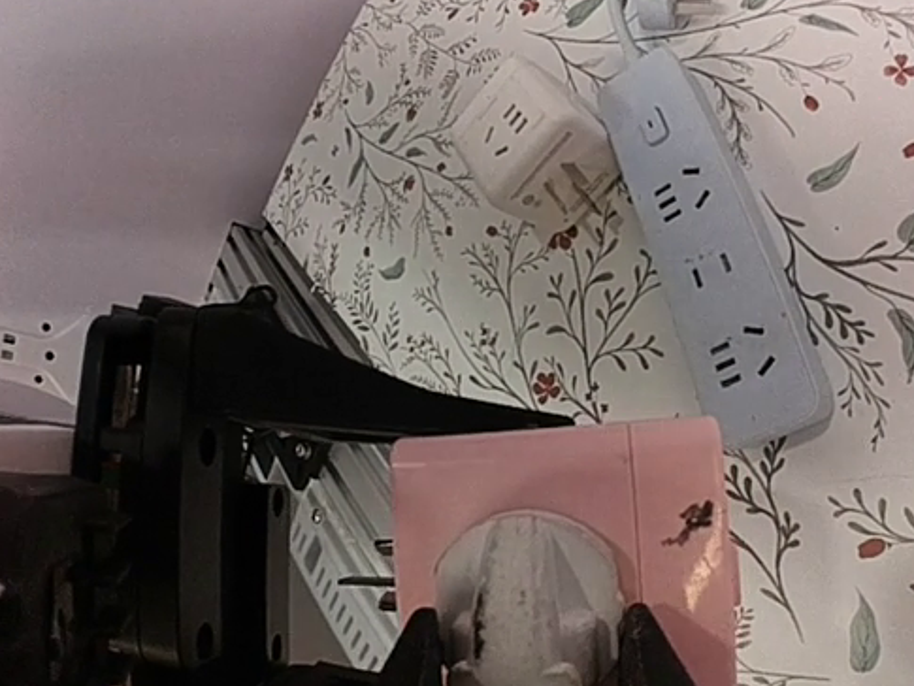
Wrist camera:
i need to know: does the white adapter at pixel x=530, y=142 go farther from the camera or closer to the camera when it's moved to the pink socket block at pixel x=630, y=481?
[1] farther [2] closer
[2]
Which way in the image, up or down, should the robot move the pink socket block at pixel x=630, y=481 to put it at the white adapter?
[1] down [2] up
[2]
Is the gripper located right or left of the pink socket block at pixel x=630, y=481 in the camera view?
[1] left [2] right
[1]
